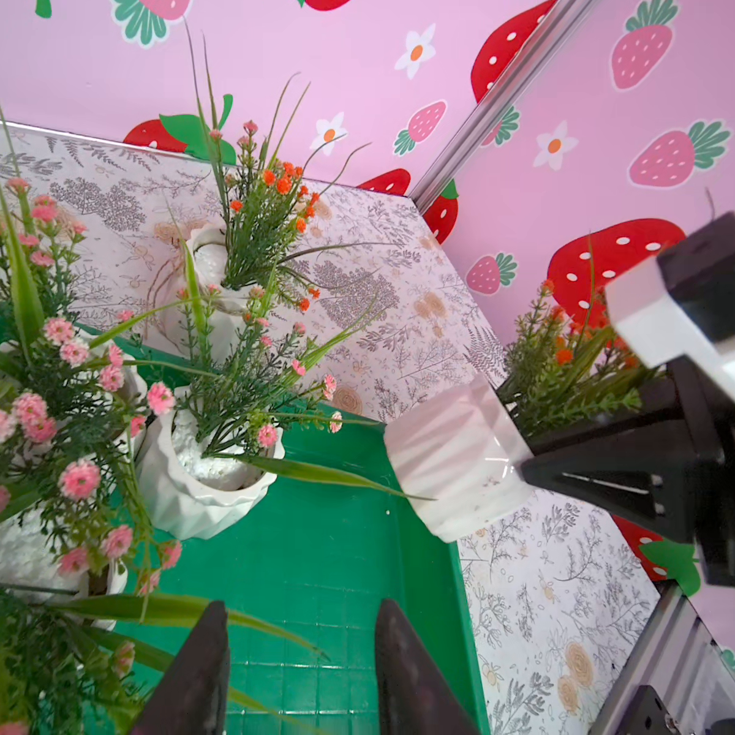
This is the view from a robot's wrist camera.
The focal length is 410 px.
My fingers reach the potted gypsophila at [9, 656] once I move 9 cm left, 4 cm down and 2 cm forward.
